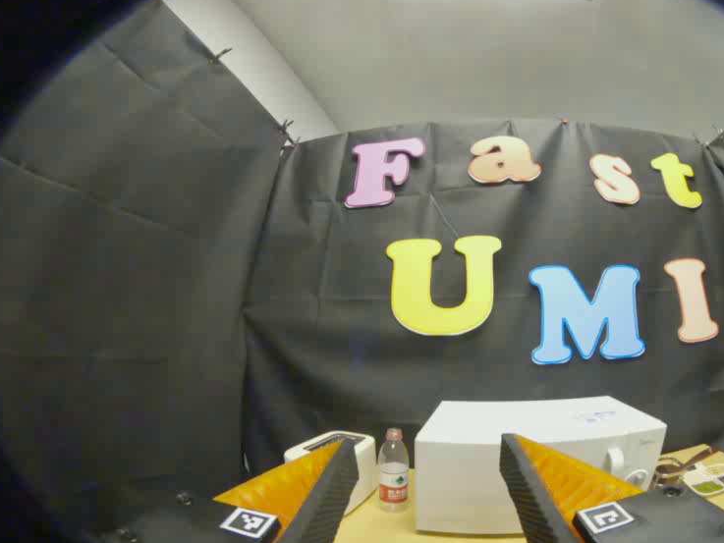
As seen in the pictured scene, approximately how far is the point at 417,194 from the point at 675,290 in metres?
0.973

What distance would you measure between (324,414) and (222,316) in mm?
481

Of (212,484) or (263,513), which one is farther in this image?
(212,484)

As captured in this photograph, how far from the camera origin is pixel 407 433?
30.62 inches

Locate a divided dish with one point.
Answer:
(713, 479)

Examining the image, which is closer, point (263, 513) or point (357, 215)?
point (263, 513)

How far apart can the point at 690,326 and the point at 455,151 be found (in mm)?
1109

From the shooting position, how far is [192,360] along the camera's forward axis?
2.643 feet

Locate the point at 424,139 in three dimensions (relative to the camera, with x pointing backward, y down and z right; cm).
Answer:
(-117.5, -62.1, 23.0)

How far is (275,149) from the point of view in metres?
1.316

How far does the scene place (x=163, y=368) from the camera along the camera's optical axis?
0.710 metres

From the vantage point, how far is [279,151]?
1.342m

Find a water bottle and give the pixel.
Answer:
(393, 470)

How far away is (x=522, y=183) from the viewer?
952 mm

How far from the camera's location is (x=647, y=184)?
76.9cm

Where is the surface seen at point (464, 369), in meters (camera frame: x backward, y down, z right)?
(-0.803, 0.313, 0.280)

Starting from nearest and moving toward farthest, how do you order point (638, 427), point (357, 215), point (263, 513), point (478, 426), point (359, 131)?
point (263, 513) < point (638, 427) < point (478, 426) < point (357, 215) < point (359, 131)

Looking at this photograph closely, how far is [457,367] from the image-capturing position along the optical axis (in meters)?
0.812

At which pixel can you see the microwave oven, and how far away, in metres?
(473,474), 0.388 metres

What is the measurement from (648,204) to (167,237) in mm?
1586
